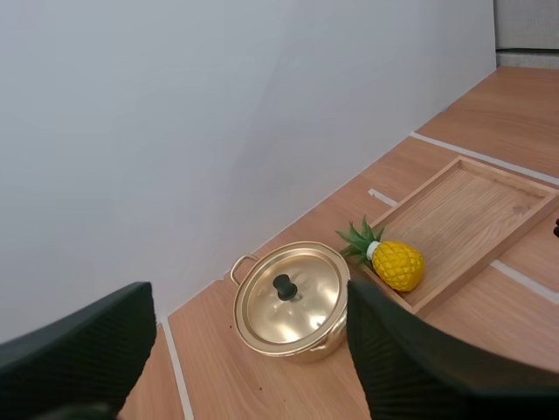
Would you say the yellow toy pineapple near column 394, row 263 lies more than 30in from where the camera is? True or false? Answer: false
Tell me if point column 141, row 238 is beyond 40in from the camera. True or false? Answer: false
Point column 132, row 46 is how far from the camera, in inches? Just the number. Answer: 17
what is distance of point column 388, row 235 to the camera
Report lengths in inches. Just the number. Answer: 21
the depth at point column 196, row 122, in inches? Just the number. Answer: 20
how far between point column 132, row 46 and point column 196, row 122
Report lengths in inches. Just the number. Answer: 5
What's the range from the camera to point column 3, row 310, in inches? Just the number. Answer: 19
